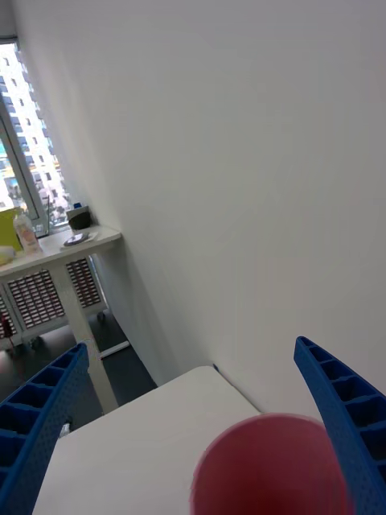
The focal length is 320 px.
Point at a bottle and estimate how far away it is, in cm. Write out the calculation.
Pixel: (23, 226)
Edges: (18, 215), (34, 252)
Span in the image = √((34 - 18)² + (252 - 215)²) = 40 px
Physical span ≈ 17.6 cm
Depth = focal length · physical span / span in the image = 320 · 17.6 / 40 = 140.8 cm
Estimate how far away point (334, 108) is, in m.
0.303
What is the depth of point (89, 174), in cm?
160.7
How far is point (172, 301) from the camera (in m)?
1.011
